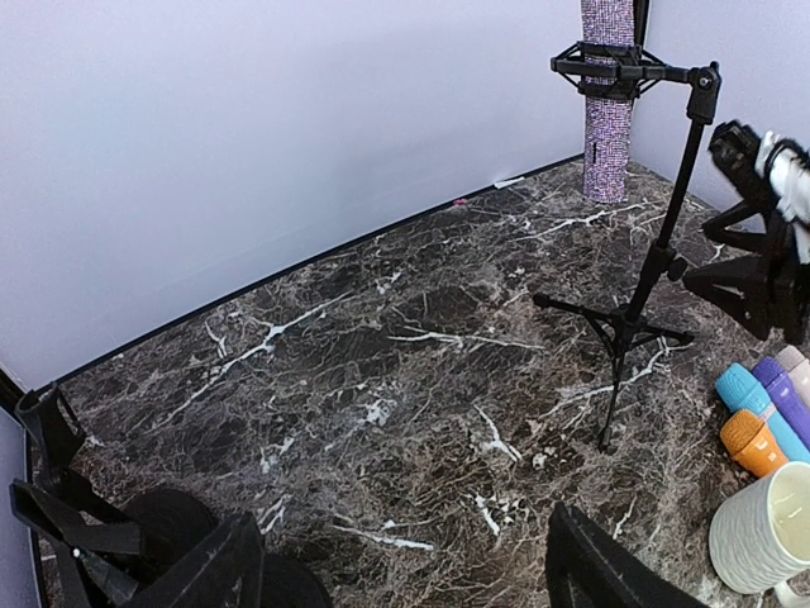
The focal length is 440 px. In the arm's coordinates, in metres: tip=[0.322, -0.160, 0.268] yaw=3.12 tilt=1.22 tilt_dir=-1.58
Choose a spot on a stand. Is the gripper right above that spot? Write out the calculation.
Stand: pixel (637, 66)
Spot straight below the gripper: below the picture
Error right in the picture ≈ 0.177 m
Error up in the picture ≈ 0.271 m
Picture right, in the arm's axes = (cos(yaw), sin(yaw)) = (cos(3.12), sin(3.12)) = (-1.000, 0.022)
Picture up, in the arm's axes = (-sin(yaw), cos(yaw)) = (-0.022, -1.000)
Move = error right * picture right + error up * picture up = 0.177 * (-1.000, 0.022) + 0.271 * (-0.022, -1.000) = (-0.183, -0.267) m
New position = tip + move = (0.322, -0.160) + (-0.183, -0.267) = (0.139, -0.427) m
Length of the move = sqrt((-0.183)^2 + (-0.267)^2) = 0.324 m
Lined up (within 0.02 m)? 0.324 >= 0.02, so no
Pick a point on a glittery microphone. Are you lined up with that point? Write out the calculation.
Glittery microphone: pixel (609, 24)
Spot straight below the gripper: below the picture
Error right in the picture ≈ 0.159 m
Error up in the picture ≈ 0.289 m
Picture right, in the arm's axes = (cos(yaw), sin(yaw)) = (cos(3.12), sin(3.12)) = (-1.000, 0.022)
Picture up, in the arm's axes = (-sin(yaw), cos(yaw)) = (-0.022, -1.000)
Move = error right * picture right + error up * picture up = 0.159 * (-1.000, 0.022) + 0.289 * (-0.022, -1.000) = (-0.165, -0.286) m
New position = tip + move = (0.322, -0.160) + (-0.165, -0.286) = (0.157, -0.446) m
Length of the move = sqrt((-0.165)^2 + (-0.286)^2) = 0.330 m
Lined up (within 0.02 m)? 0.330 >= 0.02, so no
